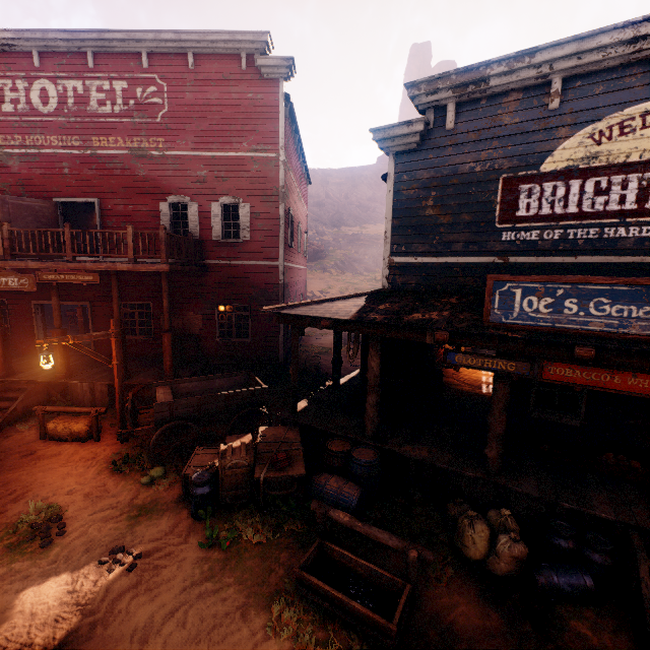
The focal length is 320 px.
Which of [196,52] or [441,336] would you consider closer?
[441,336]

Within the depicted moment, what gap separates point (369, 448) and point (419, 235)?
203 inches

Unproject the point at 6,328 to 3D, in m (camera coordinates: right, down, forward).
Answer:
(-10.65, 0.12, 10.87)

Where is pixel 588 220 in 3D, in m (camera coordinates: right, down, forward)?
(5.09, -2.01, 6.28)

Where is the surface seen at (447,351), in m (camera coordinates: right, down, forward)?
(2.27, 0.50, 6.04)

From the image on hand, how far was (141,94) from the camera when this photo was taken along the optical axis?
12.0 metres

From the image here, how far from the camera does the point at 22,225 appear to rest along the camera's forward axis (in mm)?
12078

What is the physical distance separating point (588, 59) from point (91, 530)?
1233 cm

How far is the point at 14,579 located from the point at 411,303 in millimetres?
8251

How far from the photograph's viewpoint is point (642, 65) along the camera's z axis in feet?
18.5

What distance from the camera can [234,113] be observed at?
12.0 m

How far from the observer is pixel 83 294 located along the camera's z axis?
43.3ft

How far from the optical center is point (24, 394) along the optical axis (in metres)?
10.0

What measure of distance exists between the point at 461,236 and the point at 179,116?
37.0ft

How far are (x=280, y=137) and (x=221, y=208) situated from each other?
11.3ft

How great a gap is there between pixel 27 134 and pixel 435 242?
15.5m

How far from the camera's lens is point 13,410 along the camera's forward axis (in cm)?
966

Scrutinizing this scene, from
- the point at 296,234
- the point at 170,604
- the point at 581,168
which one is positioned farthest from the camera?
the point at 296,234

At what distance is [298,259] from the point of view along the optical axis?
18.5 meters

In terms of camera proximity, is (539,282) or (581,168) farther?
(581,168)

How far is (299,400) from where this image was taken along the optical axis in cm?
1195

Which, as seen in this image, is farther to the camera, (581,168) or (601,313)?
(581,168)

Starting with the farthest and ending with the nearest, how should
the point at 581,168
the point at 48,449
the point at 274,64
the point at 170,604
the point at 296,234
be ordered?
the point at 296,234 > the point at 274,64 > the point at 48,449 > the point at 581,168 > the point at 170,604
